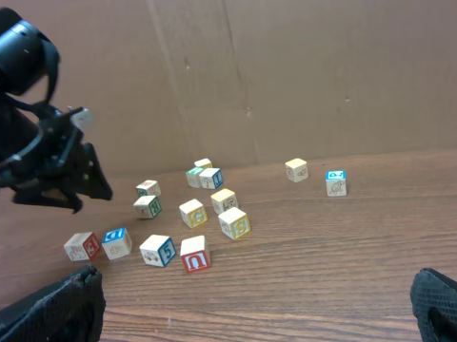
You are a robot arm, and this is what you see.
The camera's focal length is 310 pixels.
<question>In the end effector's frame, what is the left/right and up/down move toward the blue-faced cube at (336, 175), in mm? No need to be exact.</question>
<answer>right 109 millimetres, down 137 millimetres</answer>
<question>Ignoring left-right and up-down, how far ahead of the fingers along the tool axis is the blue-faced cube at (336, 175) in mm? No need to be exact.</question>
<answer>364 millimetres</answer>
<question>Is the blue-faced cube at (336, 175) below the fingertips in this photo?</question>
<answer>no</answer>
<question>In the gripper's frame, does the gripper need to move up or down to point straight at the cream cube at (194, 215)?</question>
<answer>down</answer>
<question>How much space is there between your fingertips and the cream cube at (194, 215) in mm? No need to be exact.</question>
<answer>398 millimetres</answer>
